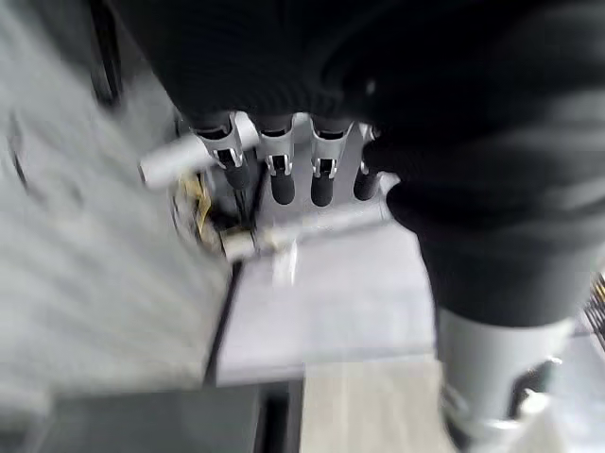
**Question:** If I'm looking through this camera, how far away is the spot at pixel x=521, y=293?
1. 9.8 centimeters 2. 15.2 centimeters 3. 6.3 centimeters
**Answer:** 3

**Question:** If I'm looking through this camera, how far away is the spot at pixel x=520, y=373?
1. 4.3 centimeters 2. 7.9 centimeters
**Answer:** 2

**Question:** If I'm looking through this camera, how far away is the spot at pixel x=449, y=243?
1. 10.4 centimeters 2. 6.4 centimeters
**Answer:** 2

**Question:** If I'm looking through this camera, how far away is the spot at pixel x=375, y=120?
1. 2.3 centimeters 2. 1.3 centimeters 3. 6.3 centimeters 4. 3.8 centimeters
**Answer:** 3

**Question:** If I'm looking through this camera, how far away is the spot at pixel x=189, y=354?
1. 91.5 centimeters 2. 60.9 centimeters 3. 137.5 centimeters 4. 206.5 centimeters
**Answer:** 1

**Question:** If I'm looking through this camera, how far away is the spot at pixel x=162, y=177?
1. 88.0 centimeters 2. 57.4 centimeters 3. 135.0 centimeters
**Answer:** 1

